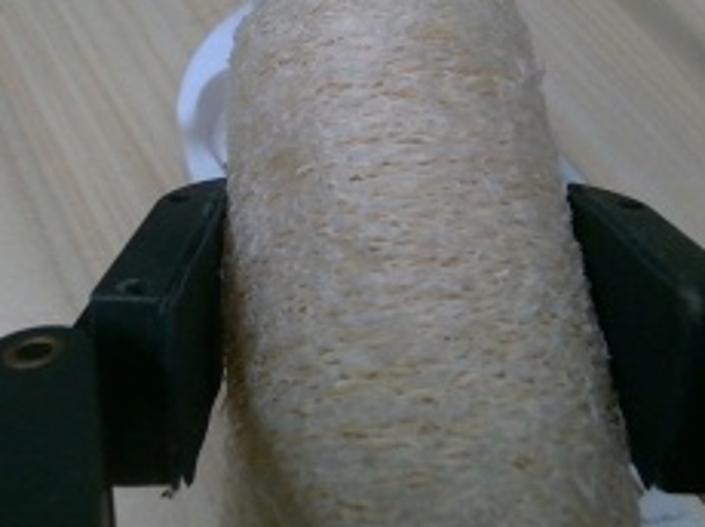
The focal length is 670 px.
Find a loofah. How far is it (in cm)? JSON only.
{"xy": [427, 433], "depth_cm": 6.6}
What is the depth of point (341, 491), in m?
0.07
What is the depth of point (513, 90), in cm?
8.8
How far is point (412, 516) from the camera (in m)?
0.06
